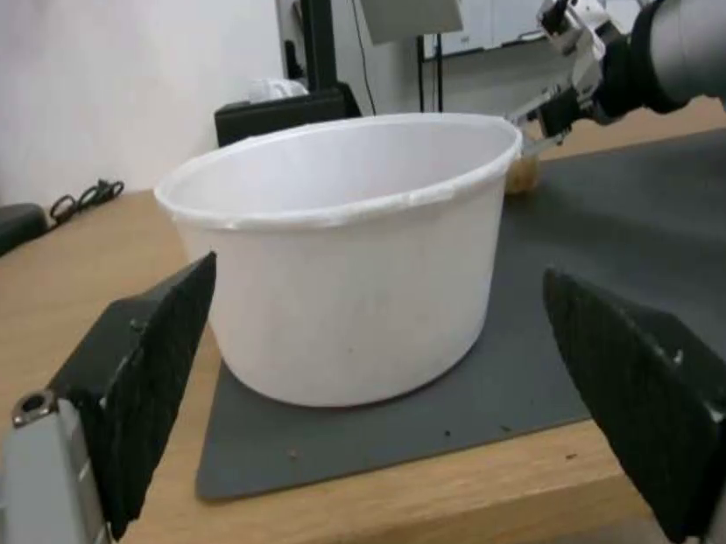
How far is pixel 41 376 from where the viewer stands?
0.293 m

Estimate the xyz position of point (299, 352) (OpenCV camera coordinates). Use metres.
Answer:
(-0.032, 0.030, 0.212)

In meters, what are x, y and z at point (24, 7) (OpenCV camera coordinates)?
(-0.551, -0.323, 0.665)

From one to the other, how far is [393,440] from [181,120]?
0.684 metres

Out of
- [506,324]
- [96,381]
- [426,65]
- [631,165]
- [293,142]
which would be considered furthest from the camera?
[426,65]

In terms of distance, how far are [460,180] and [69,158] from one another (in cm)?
79.3

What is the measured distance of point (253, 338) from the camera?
0.218 meters

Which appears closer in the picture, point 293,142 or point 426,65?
point 293,142

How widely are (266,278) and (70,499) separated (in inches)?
5.35

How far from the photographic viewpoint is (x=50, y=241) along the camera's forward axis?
1.832 feet

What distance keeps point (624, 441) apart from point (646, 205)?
0.394 metres

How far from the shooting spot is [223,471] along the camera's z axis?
0.206m

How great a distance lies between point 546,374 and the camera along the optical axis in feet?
0.781

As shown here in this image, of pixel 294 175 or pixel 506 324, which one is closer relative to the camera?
pixel 506 324

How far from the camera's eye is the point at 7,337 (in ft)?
1.141

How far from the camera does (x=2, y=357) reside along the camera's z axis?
1.056ft

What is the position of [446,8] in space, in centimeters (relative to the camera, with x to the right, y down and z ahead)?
(33.5, -80.1, 174.1)

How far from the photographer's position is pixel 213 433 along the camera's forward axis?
22.8cm

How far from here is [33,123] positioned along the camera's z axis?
0.709 metres

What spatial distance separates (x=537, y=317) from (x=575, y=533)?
0.371ft

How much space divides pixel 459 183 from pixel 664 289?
0.199 metres

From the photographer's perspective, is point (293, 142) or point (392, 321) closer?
point (392, 321)

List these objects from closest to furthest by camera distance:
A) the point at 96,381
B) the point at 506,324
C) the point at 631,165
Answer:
the point at 96,381, the point at 506,324, the point at 631,165
